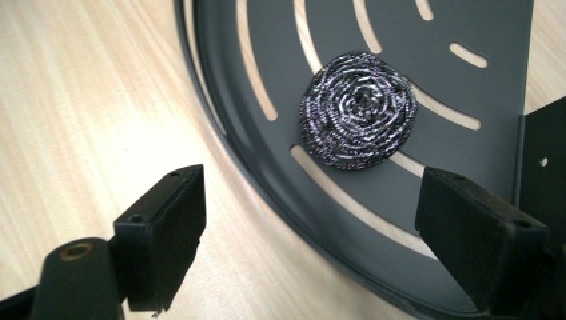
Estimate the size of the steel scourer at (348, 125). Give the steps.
True size ≈ 5.9 cm
Endpoints: (324, 161), (389, 65)
Size in pixels = sqrt((389 - 324)^2 + (161 - 65)^2) = 116 px
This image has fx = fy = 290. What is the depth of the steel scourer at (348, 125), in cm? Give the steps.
Distance = focal length * true size / size in pixels = 290 * 5.9 / 116 = 14.8 cm
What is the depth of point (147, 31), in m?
0.205
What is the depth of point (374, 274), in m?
0.164
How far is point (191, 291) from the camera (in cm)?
17.3
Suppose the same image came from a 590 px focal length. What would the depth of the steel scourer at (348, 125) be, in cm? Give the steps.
Distance = focal length * true size / size in pixels = 590 * 5.9 / 116 = 30.0 cm
